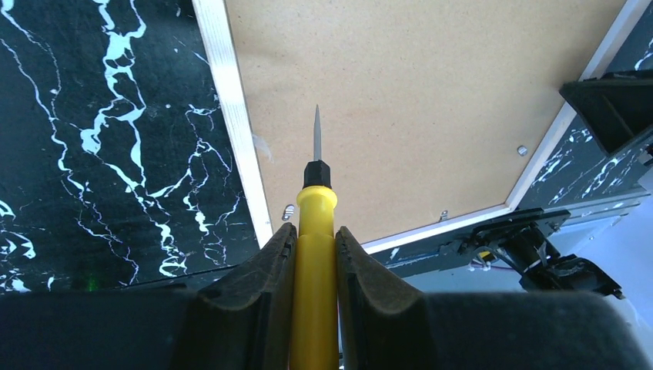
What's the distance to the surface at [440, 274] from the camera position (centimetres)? Around 59.1cm.
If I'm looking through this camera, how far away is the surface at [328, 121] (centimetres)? Around 25.6cm.
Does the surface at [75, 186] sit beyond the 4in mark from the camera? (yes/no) Yes.
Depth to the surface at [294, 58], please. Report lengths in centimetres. Around 21.2cm.
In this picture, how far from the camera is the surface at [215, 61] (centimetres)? Around 19.1cm.
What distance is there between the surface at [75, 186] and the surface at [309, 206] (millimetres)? Around 200mm.
